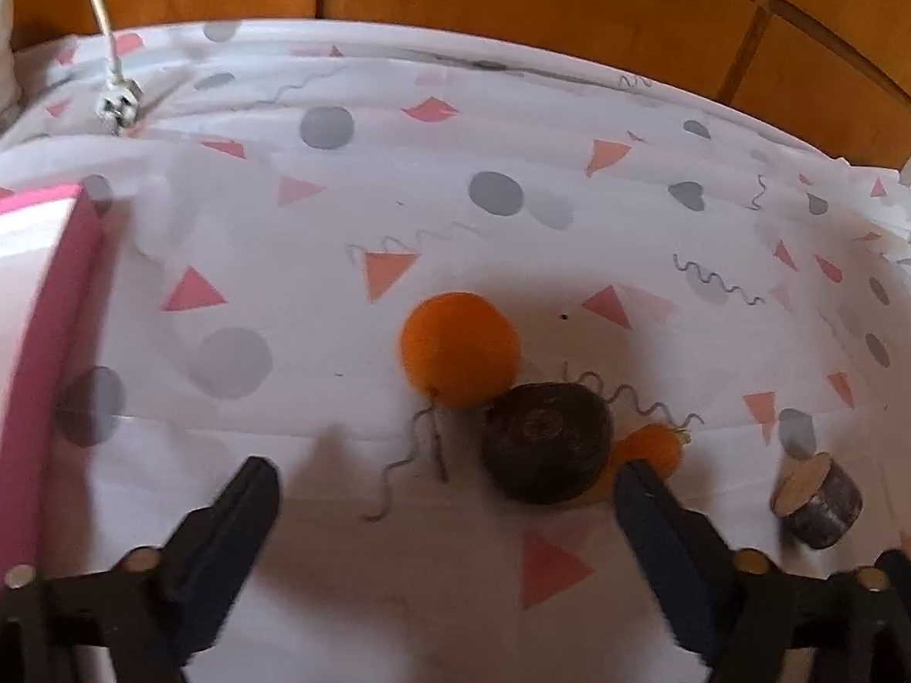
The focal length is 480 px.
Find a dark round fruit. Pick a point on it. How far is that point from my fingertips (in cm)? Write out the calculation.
Where the fingertips would meet: pixel (446, 452), depth ≈ 13.1 cm
Dark round fruit: pixel (547, 433), depth ≈ 14.1 cm
Ahead = object depth − fingertip depth = 14.1 − 13.1 = 1.0 cm
Right of the fingertips ≈ 3.1 cm
Down from the fingertips ≈ -0.3 cm
Straight-line distance = √(ahead² + right² + down²) = √(1.0² + 3.1² + (-0.3)²) = 3.3 cm
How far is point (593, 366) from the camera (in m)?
0.193
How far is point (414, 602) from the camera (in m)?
0.123
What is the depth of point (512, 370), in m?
0.156
